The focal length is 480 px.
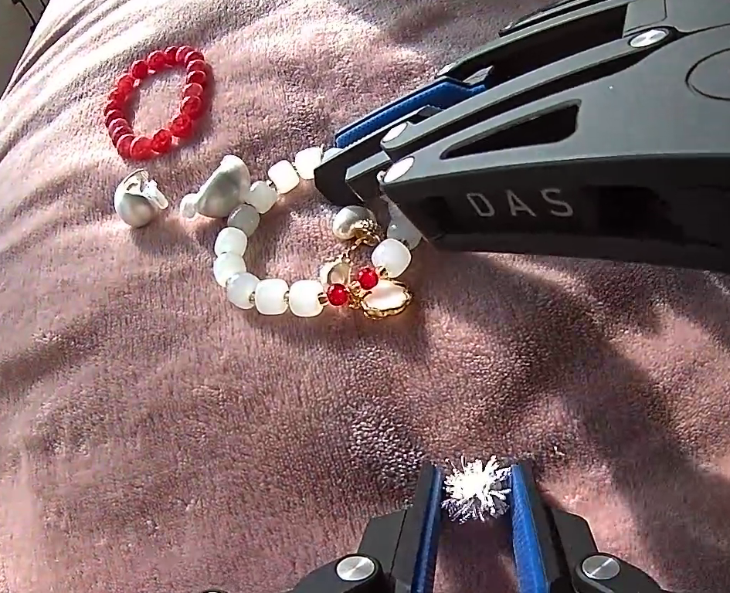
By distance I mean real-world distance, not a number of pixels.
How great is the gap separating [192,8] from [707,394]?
0.29m

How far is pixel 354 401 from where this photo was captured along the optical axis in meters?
0.12

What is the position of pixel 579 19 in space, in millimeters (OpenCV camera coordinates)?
(47, -70, 94)

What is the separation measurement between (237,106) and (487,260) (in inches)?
4.71

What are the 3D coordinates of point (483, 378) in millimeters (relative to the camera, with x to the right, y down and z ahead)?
(30, 21, 117)

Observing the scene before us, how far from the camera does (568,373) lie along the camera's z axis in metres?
0.11

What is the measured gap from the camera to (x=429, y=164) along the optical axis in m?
0.08

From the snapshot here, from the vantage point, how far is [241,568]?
0.357 ft

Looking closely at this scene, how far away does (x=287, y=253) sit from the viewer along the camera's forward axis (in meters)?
0.15

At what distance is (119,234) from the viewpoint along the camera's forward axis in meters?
0.16

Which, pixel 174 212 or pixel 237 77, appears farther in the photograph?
pixel 237 77

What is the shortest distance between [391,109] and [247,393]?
0.296ft

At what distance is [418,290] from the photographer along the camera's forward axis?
13.1 cm

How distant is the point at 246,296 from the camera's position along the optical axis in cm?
13.7

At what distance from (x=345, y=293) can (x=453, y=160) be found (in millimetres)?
60

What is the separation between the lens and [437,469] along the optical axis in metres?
0.11

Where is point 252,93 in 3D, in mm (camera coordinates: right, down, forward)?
(-49, -83, 179)

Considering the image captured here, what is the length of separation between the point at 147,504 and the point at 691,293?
17.2cm

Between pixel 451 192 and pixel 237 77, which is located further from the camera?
pixel 237 77

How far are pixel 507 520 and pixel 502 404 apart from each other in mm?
30

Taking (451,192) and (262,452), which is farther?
(262,452)

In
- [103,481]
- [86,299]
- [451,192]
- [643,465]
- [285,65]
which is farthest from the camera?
[285,65]

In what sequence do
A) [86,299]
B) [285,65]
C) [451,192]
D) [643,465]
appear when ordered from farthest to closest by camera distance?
[285,65]
[86,299]
[643,465]
[451,192]
